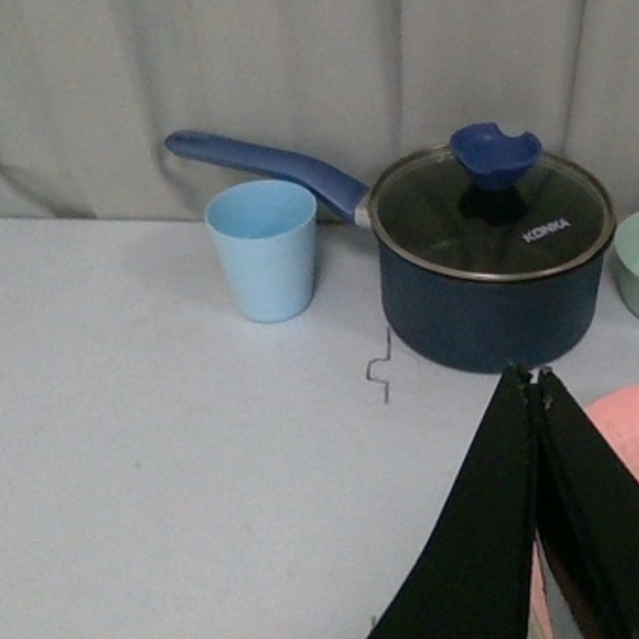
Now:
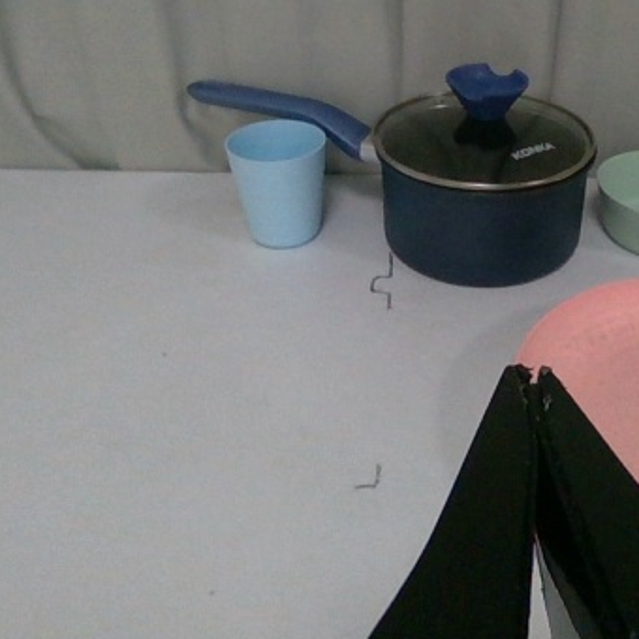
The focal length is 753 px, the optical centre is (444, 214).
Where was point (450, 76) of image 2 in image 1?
[454, 140]
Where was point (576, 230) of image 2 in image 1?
[591, 306]
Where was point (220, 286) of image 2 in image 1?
[201, 373]
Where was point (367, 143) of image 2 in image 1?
[362, 209]
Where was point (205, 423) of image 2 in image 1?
[180, 559]
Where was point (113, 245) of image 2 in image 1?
[85, 317]
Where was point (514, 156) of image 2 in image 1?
[525, 238]
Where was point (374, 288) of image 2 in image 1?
[371, 375]
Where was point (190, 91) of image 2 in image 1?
[168, 144]
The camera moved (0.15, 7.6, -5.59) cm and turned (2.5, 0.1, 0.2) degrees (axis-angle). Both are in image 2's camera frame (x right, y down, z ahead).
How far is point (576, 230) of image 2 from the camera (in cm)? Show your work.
In image 1: (591, 306)
Lens distortion: small
Corrected for the turn = (591, 306) rotated by (-2.5, -0.1, -0.2) degrees = (591, 339)
Disparity in y = 339 - 230 = 109 px
Pixels from centre = 339 - 214 = 125 px
Depth = (focal length × move down - pixels from centre × move ahead) / disparity = (753 × 7.6 - 125 × (-5.59)) / 109 = (5722.8 - (-698.75)) / 109 = 6421.55 / 109 = 58.9 cm
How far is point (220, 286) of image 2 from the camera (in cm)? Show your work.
In image 1: (201, 373)
Lens distortion: small
Corrected for the turn = (201, 373) rotated by (-2.5, -0.1, -0.2) degrees = (198, 409)
Disparity in y = 409 - 286 = 123 px
Pixels from centre = 409 - 214 = 195 px
Depth = (focal length × move down - pixels from centre × move ahead) / disparity = (753 × 7.6 - 195 × (-5.59)) / 123 = (5722.8 - (-1090.05)) / 123 = 6812.85 / 123 = 55.4 cm
